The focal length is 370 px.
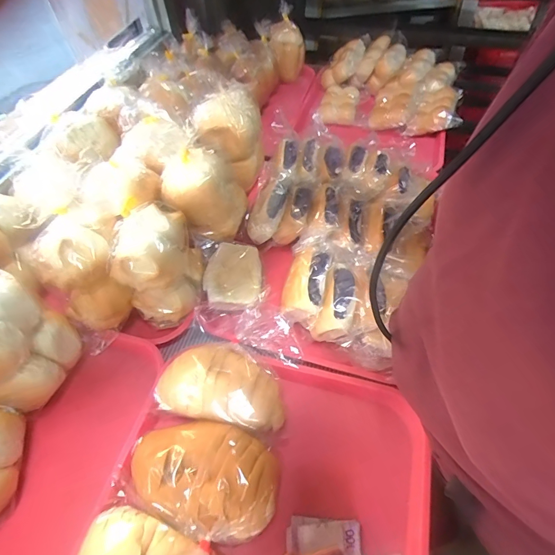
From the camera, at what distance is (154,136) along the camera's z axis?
0.441 metres

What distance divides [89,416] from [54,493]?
83mm

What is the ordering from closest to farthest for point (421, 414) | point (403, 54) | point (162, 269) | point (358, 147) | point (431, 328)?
point (431, 328), point (421, 414), point (162, 269), point (358, 147), point (403, 54)

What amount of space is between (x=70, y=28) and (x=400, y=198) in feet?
2.034

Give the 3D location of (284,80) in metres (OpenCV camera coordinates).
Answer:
(0.016, -0.465, 0.882)

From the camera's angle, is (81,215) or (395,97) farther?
(395,97)

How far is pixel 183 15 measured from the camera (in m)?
0.725

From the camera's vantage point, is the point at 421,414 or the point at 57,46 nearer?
the point at 421,414

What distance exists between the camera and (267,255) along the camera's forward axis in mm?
561

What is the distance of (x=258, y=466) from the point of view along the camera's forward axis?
0.343m

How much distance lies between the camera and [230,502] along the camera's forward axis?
31.9 cm

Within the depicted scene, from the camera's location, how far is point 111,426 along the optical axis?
45.4 centimetres

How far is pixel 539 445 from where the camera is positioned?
173 millimetres

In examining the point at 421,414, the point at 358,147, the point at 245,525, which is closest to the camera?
the point at 421,414

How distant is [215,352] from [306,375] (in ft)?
0.363

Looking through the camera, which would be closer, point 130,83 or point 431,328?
point 431,328

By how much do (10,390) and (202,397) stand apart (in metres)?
0.205

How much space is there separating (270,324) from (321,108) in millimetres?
533

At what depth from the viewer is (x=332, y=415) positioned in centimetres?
41.7

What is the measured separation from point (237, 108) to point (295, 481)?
1.621ft

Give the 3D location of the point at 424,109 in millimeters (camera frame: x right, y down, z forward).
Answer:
(287, -327, 728)

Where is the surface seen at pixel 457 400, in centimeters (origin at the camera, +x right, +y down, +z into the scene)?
(10.8, 7.3, 22.4)

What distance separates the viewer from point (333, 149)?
23.49 inches
